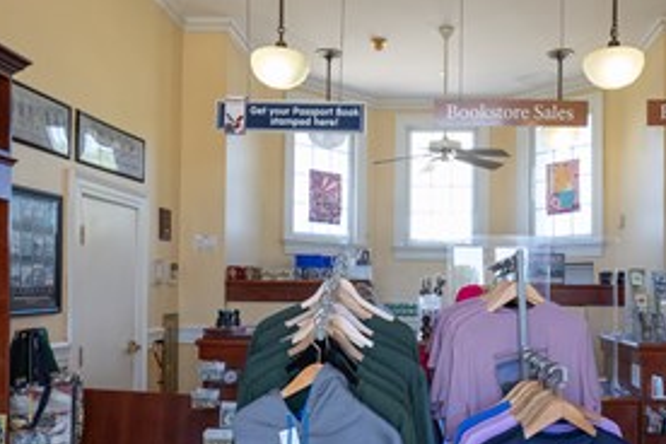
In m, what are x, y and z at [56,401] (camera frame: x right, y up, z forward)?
(-1.35, -0.91, 3.58)

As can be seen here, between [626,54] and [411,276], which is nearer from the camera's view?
[626,54]

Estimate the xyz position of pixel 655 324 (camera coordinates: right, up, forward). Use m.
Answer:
(1.94, -0.62, 3.97)

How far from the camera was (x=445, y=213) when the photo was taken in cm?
927

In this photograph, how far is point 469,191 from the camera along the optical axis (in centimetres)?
924

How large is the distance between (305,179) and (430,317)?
4818mm

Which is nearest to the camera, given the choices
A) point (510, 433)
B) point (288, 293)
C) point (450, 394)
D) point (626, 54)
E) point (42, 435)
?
point (510, 433)

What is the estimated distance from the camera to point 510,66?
797cm

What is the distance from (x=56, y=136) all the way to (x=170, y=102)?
2.02 meters

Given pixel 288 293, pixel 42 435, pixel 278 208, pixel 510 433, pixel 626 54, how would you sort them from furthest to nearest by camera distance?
pixel 278 208 → pixel 288 293 → pixel 626 54 → pixel 42 435 → pixel 510 433

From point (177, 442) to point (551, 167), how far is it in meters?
6.29

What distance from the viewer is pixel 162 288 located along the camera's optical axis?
246 inches

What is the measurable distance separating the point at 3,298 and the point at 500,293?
7.63 ft

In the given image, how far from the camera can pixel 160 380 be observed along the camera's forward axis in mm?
6094

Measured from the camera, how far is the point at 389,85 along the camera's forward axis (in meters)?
8.94

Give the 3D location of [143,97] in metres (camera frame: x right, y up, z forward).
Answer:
(-1.51, 0.99, 6.07)

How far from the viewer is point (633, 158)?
7.08m

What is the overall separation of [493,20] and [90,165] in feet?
12.7

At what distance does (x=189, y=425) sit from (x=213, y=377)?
294 mm

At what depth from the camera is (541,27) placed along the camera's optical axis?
6800 mm

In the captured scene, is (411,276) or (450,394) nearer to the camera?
(450,394)

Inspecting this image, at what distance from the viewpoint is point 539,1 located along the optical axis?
20.3ft
